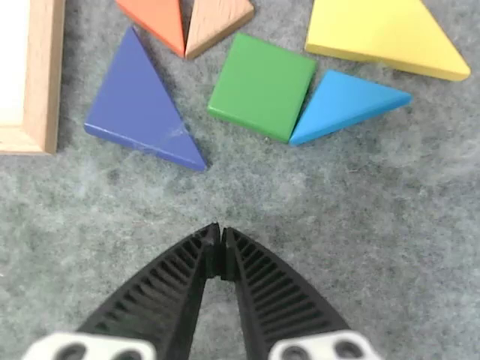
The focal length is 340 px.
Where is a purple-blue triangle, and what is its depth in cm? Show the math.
Location: (142, 109)
Opposite edges: (97, 136), (170, 96)
Apparent size = √((170 - 97)² + (136 - 96)²) = 83 px
True size ≈ 3.2 cm
Distance = focal length · true size / apparent size = 340 · 3.2 / 83 = 13.1 cm
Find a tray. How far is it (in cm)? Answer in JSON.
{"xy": [37, 90], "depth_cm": 13.0}
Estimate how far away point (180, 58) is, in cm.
14.1
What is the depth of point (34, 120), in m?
0.128
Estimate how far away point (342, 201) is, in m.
0.135
